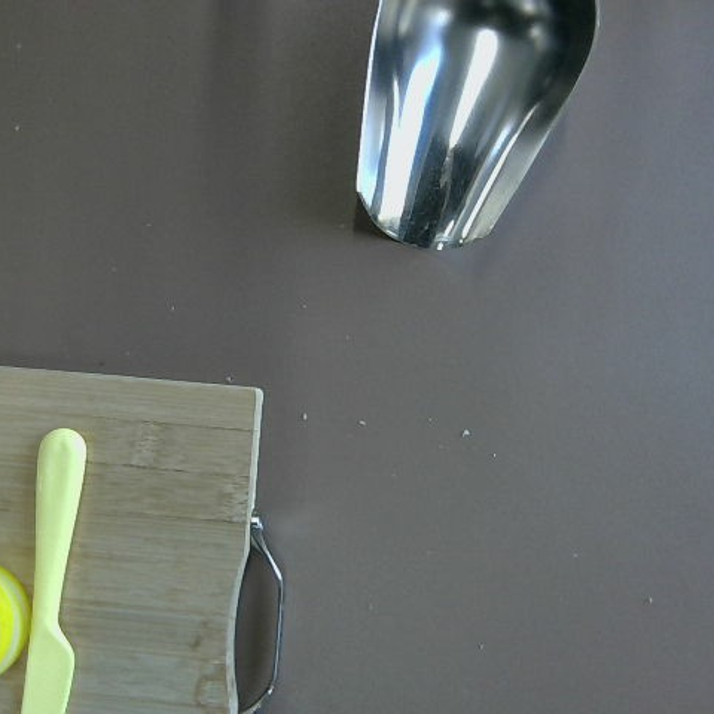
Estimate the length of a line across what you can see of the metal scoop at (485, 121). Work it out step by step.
Actual size ≈ 8.8 cm
Endpoints: (364, 109), (551, 128)
Size in pixels = sqrt((551 - 364)^2 + (128 - 109)^2) = 188 px
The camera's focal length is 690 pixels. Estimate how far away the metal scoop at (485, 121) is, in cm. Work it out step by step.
Depth = focal length * actual size / size in pixels = 690 * 8.8 / 188 = 32.3 cm
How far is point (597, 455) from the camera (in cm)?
34.4
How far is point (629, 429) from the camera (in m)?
0.34
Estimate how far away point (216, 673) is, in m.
0.33
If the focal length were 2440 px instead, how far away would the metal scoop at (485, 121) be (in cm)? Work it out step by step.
Depth = focal length * actual size / size in pixels = 2440 * 8.8 / 188 = 114.2 cm
